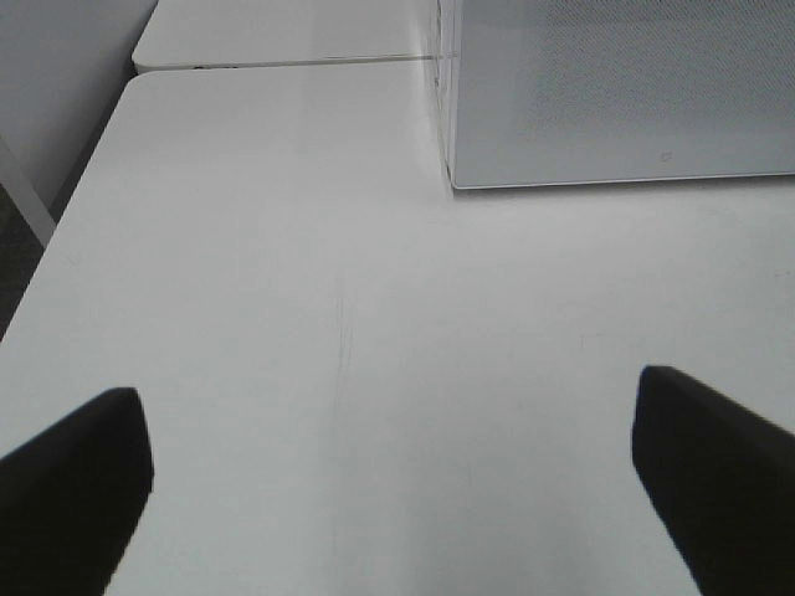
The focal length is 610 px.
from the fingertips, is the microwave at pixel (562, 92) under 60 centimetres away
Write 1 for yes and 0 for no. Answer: 1
